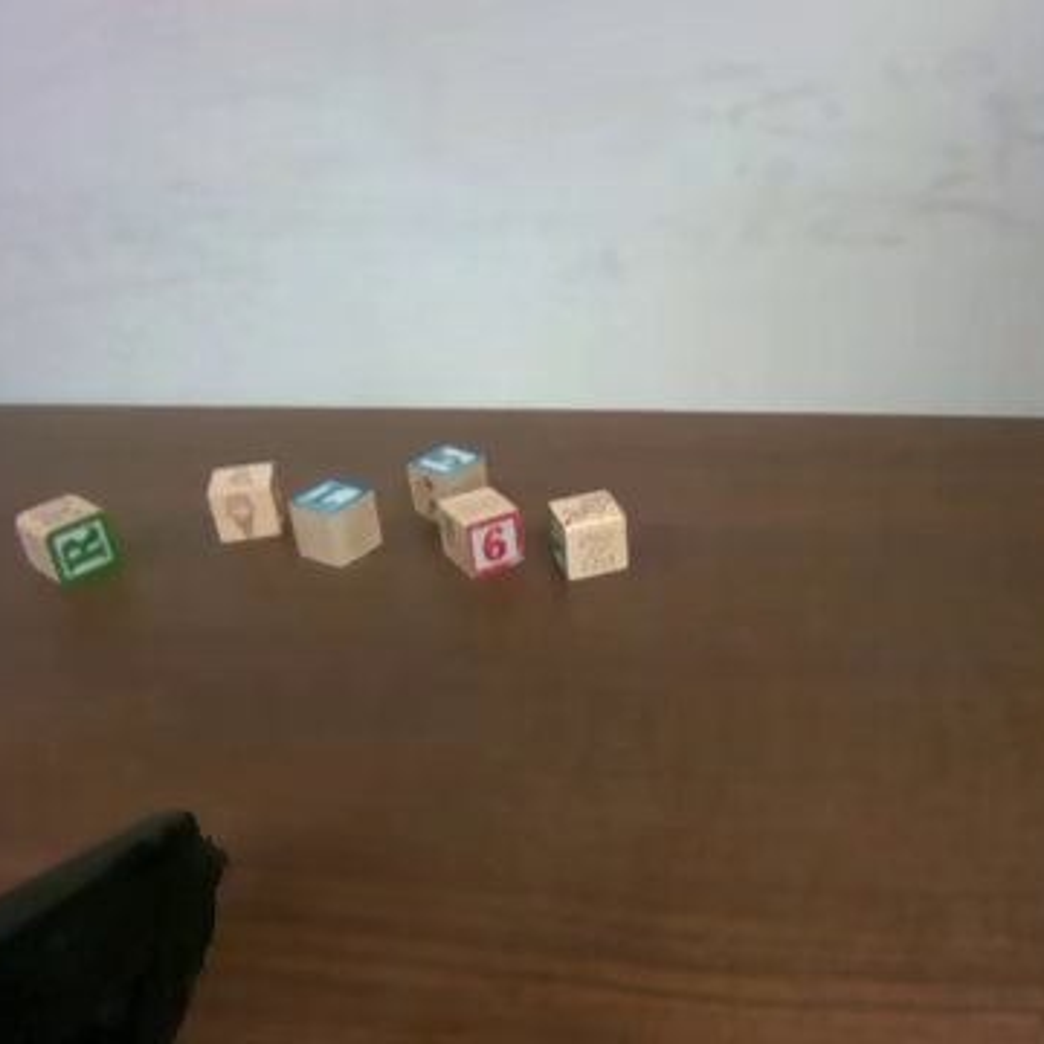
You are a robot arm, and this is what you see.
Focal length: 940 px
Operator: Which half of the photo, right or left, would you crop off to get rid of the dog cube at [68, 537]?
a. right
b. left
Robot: b
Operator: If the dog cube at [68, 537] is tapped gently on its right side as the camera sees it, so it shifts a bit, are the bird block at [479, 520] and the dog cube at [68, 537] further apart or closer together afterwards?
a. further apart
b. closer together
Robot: a
